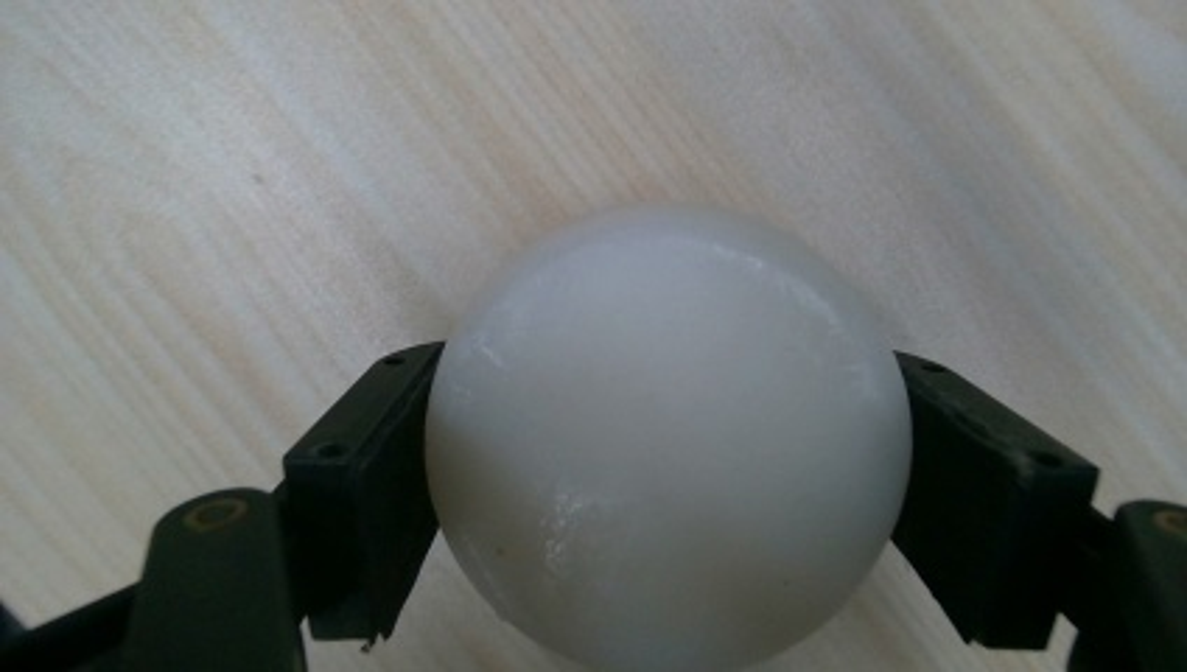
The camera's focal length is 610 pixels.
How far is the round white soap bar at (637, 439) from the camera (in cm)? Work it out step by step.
True span ≈ 6.1 cm
Endpoints: (429, 439), (908, 439)
Apparent span = 908 - 429 = 479 px
Distance from the camera = focal length · true span / apparent span = 610 · 6.1 / 479 = 7.8 cm
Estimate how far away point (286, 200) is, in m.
0.11
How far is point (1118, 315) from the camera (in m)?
0.11
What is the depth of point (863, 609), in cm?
11.7
